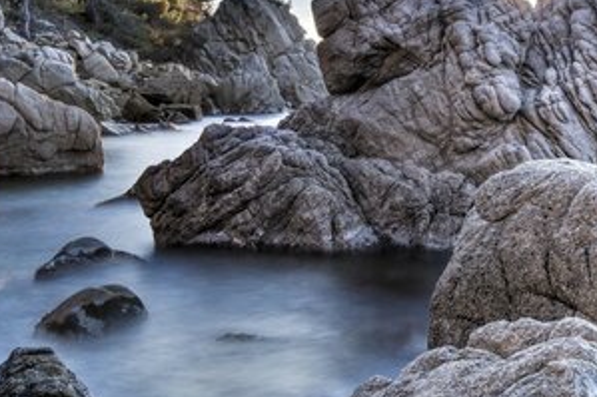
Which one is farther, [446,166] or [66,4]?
[66,4]

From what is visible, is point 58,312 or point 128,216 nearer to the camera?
point 58,312

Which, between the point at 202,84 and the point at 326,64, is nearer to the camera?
the point at 326,64

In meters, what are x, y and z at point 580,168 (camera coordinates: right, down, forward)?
(3.04, -0.32, 8.24)

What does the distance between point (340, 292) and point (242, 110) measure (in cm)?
4602

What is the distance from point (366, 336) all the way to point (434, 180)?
7.90m

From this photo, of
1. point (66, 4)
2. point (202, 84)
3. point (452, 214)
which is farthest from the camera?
point (202, 84)

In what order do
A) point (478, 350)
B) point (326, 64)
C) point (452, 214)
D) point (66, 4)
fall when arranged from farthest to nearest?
point (66, 4)
point (326, 64)
point (452, 214)
point (478, 350)

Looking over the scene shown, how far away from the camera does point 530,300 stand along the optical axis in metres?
8.01

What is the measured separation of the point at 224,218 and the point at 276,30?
6035 centimetres

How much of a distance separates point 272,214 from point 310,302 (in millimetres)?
4145

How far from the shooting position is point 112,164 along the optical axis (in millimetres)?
32488

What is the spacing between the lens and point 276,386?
12220mm

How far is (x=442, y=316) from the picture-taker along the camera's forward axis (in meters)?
8.79

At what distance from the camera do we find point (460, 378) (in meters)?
5.36

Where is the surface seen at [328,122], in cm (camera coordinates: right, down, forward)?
(92, -230, 2373)

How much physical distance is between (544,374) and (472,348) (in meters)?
1.76

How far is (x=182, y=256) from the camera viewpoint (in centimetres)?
1983

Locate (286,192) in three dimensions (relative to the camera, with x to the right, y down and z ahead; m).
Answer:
(-0.28, -0.16, 20.27)

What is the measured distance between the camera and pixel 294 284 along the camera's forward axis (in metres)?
17.6

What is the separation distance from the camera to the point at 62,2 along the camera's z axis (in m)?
48.8

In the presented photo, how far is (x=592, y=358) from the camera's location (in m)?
4.64

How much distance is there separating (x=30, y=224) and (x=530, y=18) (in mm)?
16302
